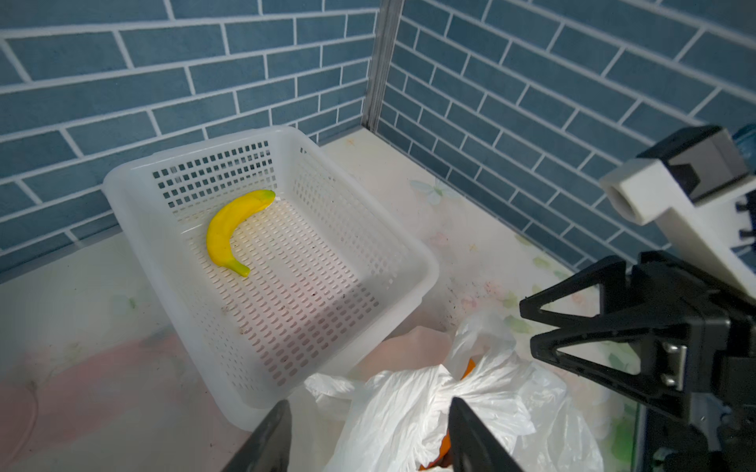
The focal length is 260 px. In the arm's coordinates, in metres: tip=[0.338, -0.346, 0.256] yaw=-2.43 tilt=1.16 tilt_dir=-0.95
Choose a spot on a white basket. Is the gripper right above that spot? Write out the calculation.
White basket: at (342, 274)
Going straight down, the gripper lands at: (317, 463)
Error right in the image ≈ 0.012 m
Error up in the image ≈ 0.224 m
Image right, in the arm's axes = (cos(yaw), sin(yaw)) = (cos(-2.43), sin(-2.43)) = (-0.757, -0.653)
Image up, in the arm's axes = (-sin(yaw), cos(yaw)) = (0.653, -0.757)
Move = error right · image right + error up · image up = 0.012 · (-0.757, -0.653) + 0.224 · (0.653, -0.757) = (0.137, -0.177) m
Goal = tip + move = (0.338, -0.346) + (0.137, -0.177) = (0.475, -0.523) m
Distance to move = √(0.137² + (-0.177)²) = 0.224 m
Lined up (within 0.02 m)? 0.224 ≥ 0.02, so no
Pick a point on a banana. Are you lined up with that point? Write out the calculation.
Banana: at (253, 202)
Going straight down, the gripper lands at: (317, 463)
Error right in the image ≈ -0.141 m
Error up in the image ≈ 0.317 m
Image right, in the arm's axes = (cos(yaw), sin(yaw)) = (cos(-2.43), sin(-2.43)) = (-0.757, -0.653)
Image up, in the arm's axes = (-sin(yaw), cos(yaw)) = (0.653, -0.757)
Move = error right · image right + error up · image up = -0.141 · (-0.757, -0.653) + 0.317 · (0.653, -0.757) = (0.314, -0.148) m
Goal = tip + move = (0.338, -0.346) + (0.314, -0.148) = (0.652, -0.494) m
Distance to move = √(0.314² + (-0.148)²) = 0.347 m
Lined up (within 0.02 m)? 0.347 ≥ 0.02, so no
